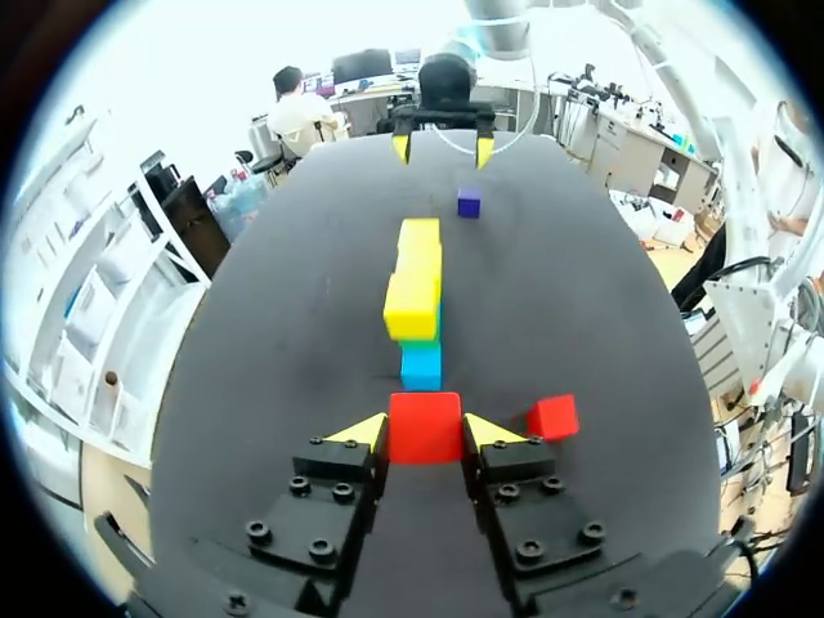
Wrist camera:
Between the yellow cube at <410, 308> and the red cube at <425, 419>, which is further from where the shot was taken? The yellow cube.
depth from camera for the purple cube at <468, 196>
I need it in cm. 33.9 cm.
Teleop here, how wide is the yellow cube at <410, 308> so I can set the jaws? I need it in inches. 1.3 in.
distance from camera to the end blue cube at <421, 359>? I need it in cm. 20.8 cm.
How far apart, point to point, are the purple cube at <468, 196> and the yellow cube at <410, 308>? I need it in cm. 24.4 cm.
